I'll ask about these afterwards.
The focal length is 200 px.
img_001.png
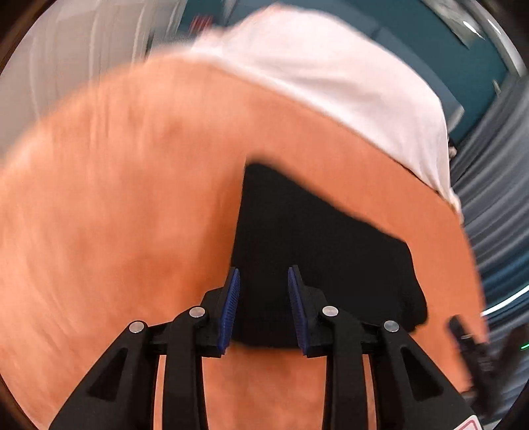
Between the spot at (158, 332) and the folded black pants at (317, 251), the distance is 18.2 centimeters.
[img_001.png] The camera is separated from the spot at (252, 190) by 22.9 centimeters.
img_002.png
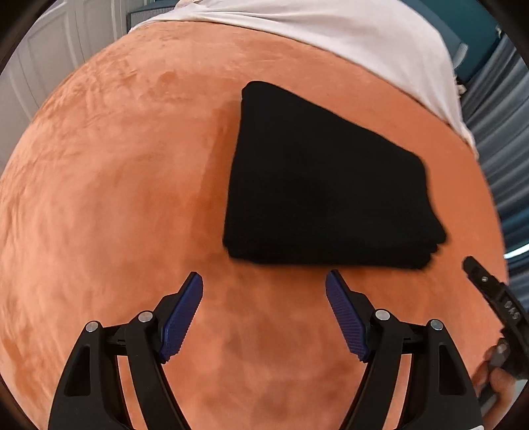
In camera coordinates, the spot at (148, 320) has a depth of 6.7 centimeters.
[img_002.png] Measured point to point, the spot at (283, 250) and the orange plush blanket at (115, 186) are 18.4 centimeters apart.
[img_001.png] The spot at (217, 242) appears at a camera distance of 22.2 centimeters.
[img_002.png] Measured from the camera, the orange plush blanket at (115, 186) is 17.0 centimeters away.
